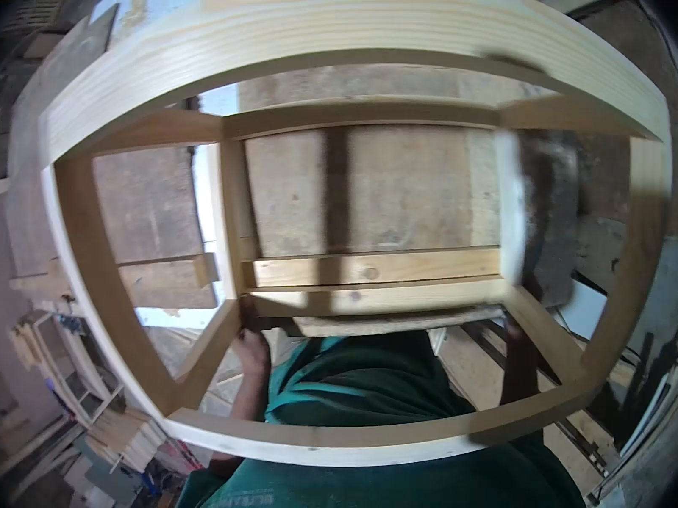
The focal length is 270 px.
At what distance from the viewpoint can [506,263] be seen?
1.091ft

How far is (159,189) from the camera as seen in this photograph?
347 millimetres

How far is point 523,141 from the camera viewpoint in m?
0.313

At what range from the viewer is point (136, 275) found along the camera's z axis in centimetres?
36.1

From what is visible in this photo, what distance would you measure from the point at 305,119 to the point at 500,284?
0.365 meters

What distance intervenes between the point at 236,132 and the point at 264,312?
0.262m

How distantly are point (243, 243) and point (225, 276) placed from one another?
58 millimetres

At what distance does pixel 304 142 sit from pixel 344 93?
0.093 metres

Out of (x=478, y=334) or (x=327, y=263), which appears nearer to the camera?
(x=327, y=263)

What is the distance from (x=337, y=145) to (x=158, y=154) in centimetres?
29.1

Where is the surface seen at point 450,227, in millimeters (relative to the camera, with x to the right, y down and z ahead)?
(164, -40, 364)

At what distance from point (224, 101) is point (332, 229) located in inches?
10.08

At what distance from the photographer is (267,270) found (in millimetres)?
372

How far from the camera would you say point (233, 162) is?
13.35 inches

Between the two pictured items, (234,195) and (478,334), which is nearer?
(234,195)

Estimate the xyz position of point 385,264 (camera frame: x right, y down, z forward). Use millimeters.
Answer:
(64, 14, 361)

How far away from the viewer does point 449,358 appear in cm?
114.6

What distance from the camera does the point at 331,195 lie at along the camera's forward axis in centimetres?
35.7

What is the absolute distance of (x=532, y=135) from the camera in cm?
30.8

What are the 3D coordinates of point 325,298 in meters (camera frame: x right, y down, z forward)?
(-0.019, 0.060, 0.358)
